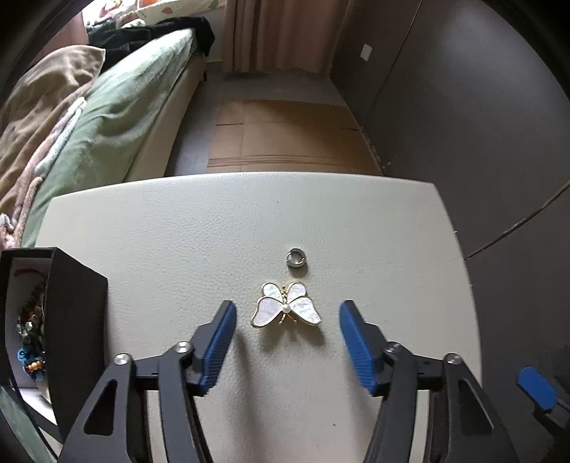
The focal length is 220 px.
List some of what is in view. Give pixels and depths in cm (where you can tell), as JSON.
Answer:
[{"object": "small silver ring", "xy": [296, 256]}, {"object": "pale table", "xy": [214, 230], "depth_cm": 14.6}, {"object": "dark wall", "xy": [463, 107]}, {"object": "green cover", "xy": [117, 117]}]

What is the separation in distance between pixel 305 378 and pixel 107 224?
187mm

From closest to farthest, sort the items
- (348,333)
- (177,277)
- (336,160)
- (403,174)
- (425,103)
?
(348,333), (177,277), (425,103), (403,174), (336,160)

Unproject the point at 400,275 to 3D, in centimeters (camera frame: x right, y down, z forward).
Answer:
(8.5, 2.1, 14.7)

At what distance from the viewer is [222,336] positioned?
0.292 feet

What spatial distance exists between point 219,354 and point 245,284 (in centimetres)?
5.7

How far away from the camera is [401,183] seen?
0.185m

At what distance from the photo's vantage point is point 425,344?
12.7cm

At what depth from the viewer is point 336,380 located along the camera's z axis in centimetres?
11.5

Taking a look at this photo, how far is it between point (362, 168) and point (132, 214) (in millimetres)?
835

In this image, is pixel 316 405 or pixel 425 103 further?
pixel 425 103

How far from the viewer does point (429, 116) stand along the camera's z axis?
1.588 feet

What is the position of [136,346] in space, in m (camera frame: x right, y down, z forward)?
(-0.097, 0.064, 0.107)

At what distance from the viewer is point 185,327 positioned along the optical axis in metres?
0.118

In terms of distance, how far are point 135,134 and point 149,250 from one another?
40.5 cm

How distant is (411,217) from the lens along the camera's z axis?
17.0cm

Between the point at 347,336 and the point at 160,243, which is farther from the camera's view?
the point at 160,243

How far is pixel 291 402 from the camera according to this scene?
107 mm
